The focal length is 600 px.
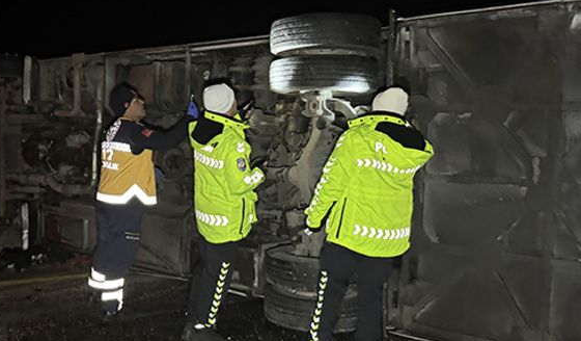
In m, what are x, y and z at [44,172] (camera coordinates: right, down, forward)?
(-2.98, 0.02, 6.99)

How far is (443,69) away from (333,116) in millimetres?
857

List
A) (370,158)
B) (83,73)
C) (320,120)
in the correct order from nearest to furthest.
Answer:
(370,158) < (320,120) < (83,73)

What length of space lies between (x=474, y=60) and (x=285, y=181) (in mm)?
1702

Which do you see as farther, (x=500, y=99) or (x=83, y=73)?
(x=83, y=73)

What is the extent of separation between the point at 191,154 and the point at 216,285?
2160 mm

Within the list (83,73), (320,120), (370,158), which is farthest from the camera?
(83,73)

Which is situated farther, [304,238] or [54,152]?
[54,152]

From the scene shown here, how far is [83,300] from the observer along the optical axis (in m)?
5.35

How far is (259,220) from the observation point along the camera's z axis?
5.83 metres

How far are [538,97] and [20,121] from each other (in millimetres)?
5713

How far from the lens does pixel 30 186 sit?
7.04 meters

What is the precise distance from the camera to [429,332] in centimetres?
447

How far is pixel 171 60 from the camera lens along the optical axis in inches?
243

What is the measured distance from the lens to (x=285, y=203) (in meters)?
5.17

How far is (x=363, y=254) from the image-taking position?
12.8 ft

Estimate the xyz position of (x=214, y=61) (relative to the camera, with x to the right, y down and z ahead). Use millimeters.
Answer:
(-776, -1099, 6039)

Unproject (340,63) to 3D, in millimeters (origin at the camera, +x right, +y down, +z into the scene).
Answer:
(366, -786, 4503)

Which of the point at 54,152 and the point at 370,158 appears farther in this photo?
the point at 54,152

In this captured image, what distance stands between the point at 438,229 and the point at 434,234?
0.05 metres

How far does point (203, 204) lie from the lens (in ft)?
14.2

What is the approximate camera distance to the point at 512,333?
4.18 metres

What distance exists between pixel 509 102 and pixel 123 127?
9.43 feet
